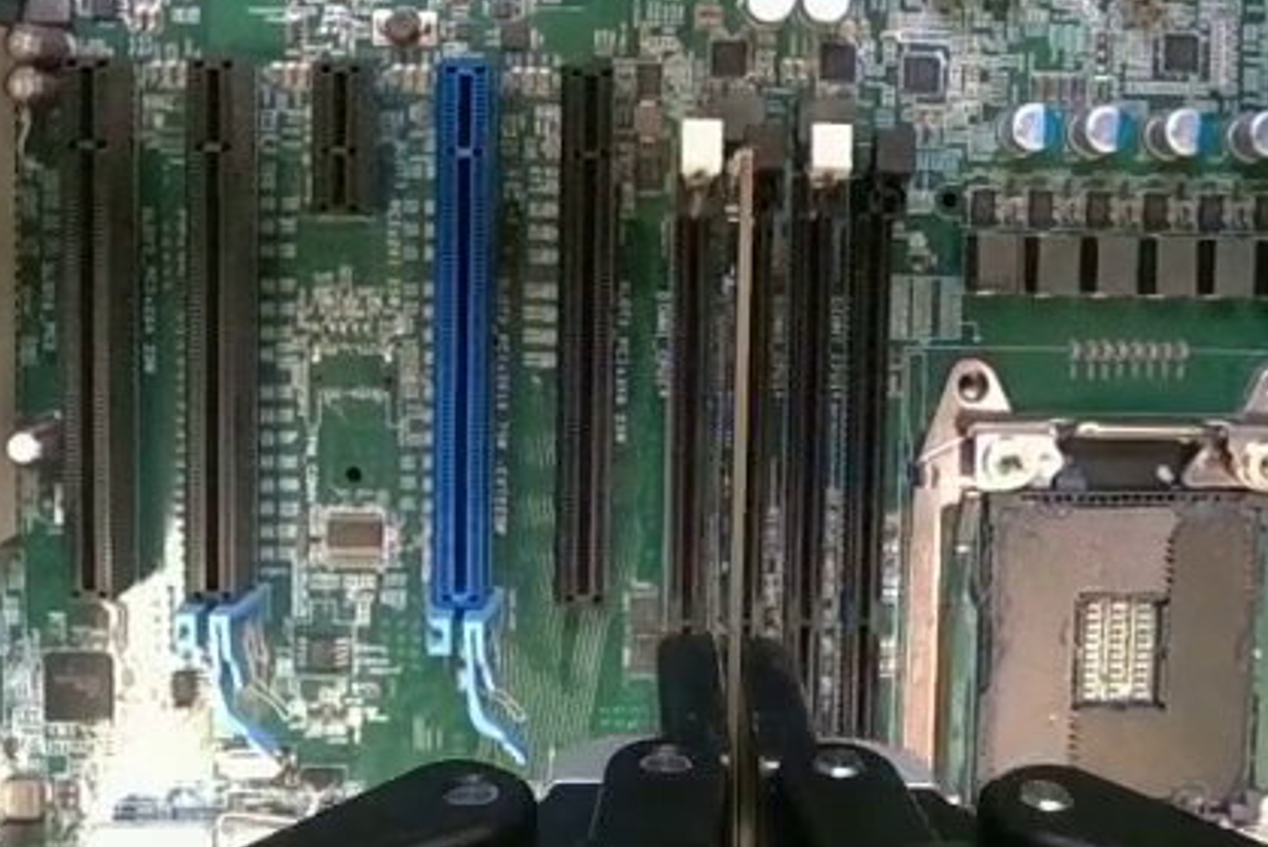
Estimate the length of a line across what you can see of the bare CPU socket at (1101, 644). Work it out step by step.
Physical size ≈ 4.8 cm
Endpoints: (990, 639), (1254, 653)
Apparent size = √((1254 − 990)² + (653 − 639)²) = 264 px
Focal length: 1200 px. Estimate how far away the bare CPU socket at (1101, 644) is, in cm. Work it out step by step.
Distance from the camera = focal length × physical size ÷ apparent size = 1200 × 4.8 ÷ 264 = 21.8 cm
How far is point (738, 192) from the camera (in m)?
0.198
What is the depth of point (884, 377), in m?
0.204
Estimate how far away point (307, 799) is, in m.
0.208
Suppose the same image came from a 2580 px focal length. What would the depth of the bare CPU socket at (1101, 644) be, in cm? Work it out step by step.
Distance from the camera = focal length × physical size ÷ apparent size = 2580 × 4.8 ÷ 264 = 46.9 cm
